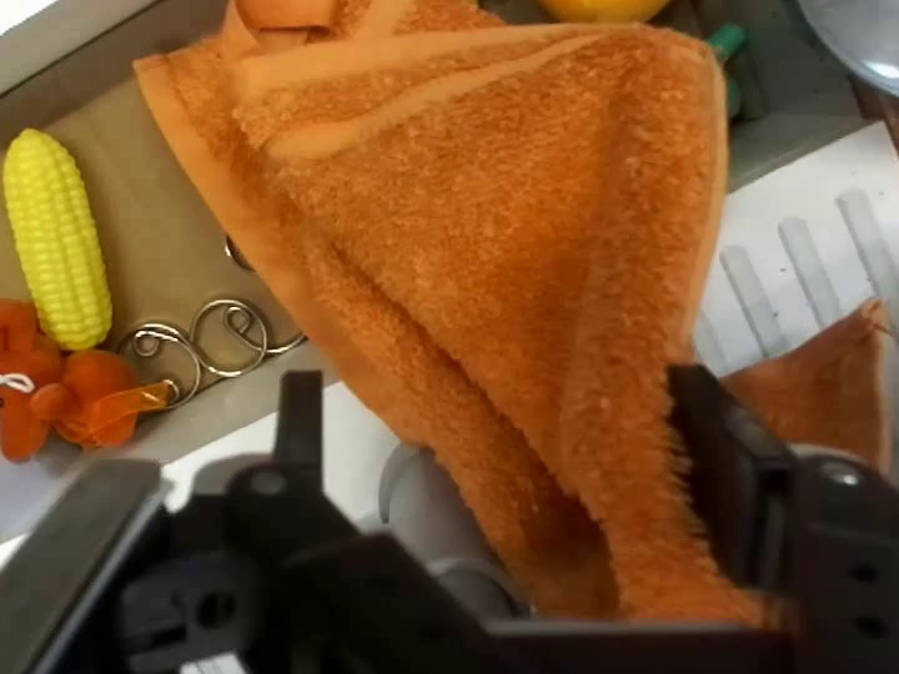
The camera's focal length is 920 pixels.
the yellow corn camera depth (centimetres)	37.8
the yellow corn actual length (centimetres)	9.3
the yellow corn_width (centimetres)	3.3
